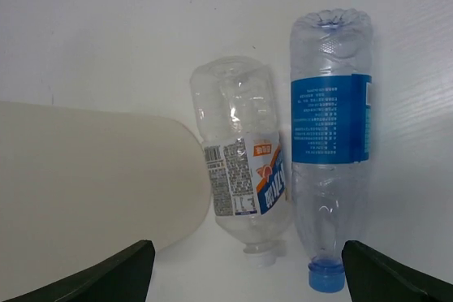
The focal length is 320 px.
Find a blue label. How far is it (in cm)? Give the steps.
Pixel: (330, 105)
Endpoints: (331, 76), (331, 163)
Span in pixels = 163 − 76 = 87 px
True span ≈ 6.1 cm
Depth = focal length × true span / span in pixels = 320 × 6.1 / 87 = 22.4 cm
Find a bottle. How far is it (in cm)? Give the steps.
Pixel: (331, 40)
Endpoints: (292, 149), (368, 151)
Span in pixels = √((368 − 292)² + (151 − 149)²) = 76 px
True span ≈ 5.7 cm
Depth = focal length × true span / span in pixels = 320 × 5.7 / 76 = 24.0 cm
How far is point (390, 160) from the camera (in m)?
0.271
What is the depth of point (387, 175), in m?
0.274
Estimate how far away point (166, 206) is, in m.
0.301
